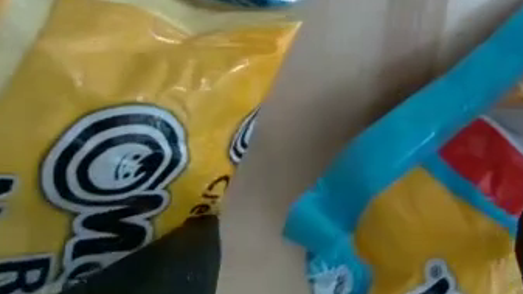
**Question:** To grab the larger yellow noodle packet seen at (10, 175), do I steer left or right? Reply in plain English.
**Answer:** The lateral correction needed for the larger yellow noodle packet seen at (10, 175) is to the left.

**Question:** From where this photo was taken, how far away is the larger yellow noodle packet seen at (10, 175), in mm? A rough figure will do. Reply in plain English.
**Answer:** The z-distance from the camera to the larger yellow noodle packet seen at (10, 175) is 74 millimeters.

